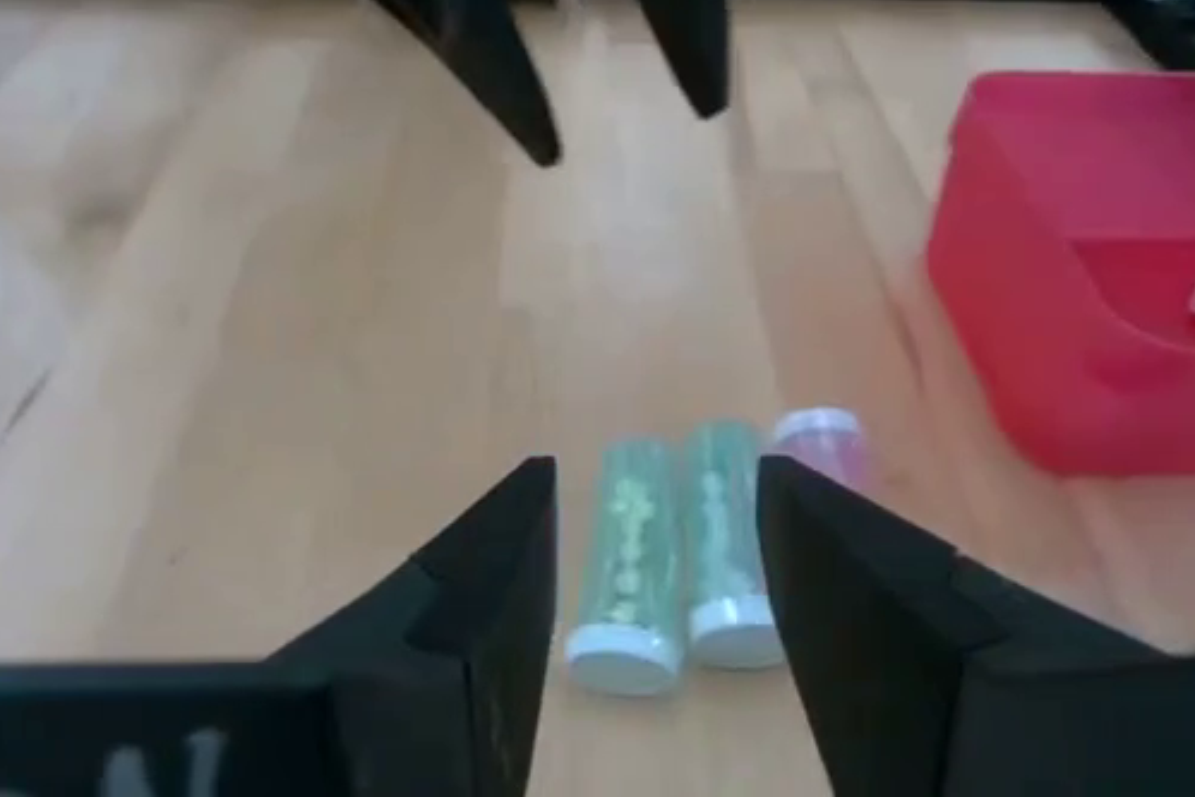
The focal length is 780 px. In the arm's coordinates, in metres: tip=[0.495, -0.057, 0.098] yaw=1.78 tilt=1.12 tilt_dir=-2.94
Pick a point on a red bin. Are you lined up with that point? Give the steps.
Red bin: pixel (1121, 171)
Where the gripper would land, going straight down: (636, 743)
Error right in the image ≈ 0.185 m
Error up in the image ≈ 0.192 m
Image right, in the arm's axes = (cos(yaw), sin(yaw)) = (cos(1.78), sin(1.78)) = (-0.208, 0.978)
Image up, in the arm's axes = (-sin(yaw), cos(yaw)) = (-0.978, -0.208)
Move = error right × image right + error up × image up = 0.185 × (-0.208, 0.978) + 0.192 × (-0.978, -0.208) = (-0.226, 0.141) m
Target = tip + move = (0.495, -0.057) + (-0.226, 0.141) = (0.269, 0.084) m
Distance to move = √((-0.226)² + 0.141²) = 0.266 m
Lined up (within 0.02 m)? 0.266 ≥ 0.02, so no
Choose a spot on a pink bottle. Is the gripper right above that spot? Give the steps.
Pink bottle: pixel (819, 435)
Where the gripper would land, going straight down: (636, 743)
Error right in the image ≈ 0.051 m
Error up in the image ≈ 0.074 m
Image right, in the arm's axes = (cos(yaw), sin(yaw)) = (cos(1.78), sin(1.78)) = (-0.208, 0.978)
Image up, in the arm's axes = (-sin(yaw), cos(yaw)) = (-0.978, -0.208)
Move = error right × image right + error up × image up = 0.051 × (-0.208, 0.978) + 0.074 × (-0.978, -0.208) = (-0.083, 0.034) m
Target = tip + move = (0.495, -0.057) + (-0.083, 0.034) = (0.412, -0.023) m
Distance to move = √((-0.083)² + 0.034²) = 0.090 m
Lined up (within 0.02 m)? 0.090 ≥ 0.02, so no
